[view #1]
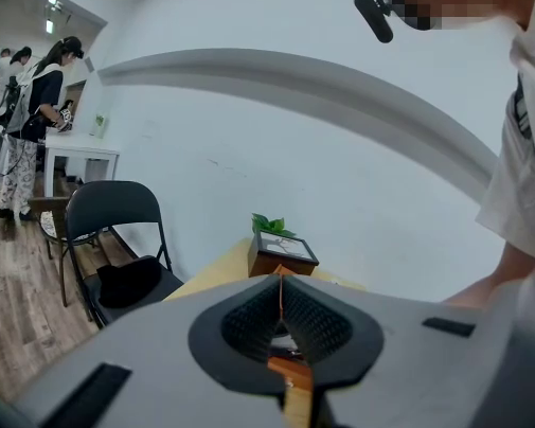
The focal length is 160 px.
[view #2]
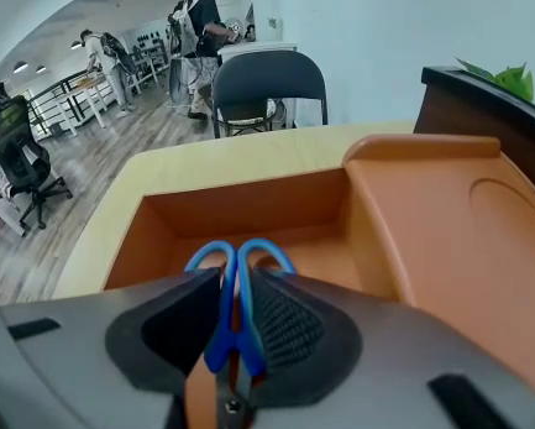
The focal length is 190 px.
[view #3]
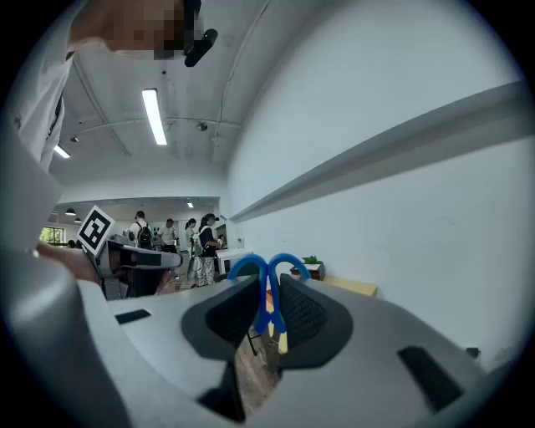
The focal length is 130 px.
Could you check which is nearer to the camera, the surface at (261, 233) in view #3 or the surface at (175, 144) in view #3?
It's the surface at (261, 233) in view #3.
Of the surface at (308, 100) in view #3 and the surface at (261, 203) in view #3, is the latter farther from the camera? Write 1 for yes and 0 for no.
1
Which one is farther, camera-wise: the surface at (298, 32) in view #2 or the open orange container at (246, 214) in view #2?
The more distant is the surface at (298, 32) in view #2.
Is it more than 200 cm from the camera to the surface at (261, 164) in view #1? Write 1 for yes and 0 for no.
0
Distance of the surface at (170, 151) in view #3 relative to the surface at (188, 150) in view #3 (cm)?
~55.0 cm
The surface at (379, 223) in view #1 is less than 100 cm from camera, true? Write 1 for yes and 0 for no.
1
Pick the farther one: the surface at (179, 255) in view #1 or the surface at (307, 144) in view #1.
Farther: the surface at (179, 255) in view #1
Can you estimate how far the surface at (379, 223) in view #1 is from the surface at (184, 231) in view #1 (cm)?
I'd say 100.7 cm.
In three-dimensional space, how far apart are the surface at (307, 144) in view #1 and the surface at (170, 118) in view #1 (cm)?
Around 87.0 cm.
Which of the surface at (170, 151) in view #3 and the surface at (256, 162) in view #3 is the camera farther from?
That would be the surface at (170, 151) in view #3.
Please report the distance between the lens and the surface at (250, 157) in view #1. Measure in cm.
69.5 cm or so.
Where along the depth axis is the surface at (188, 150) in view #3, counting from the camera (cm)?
Around 296.9 cm.
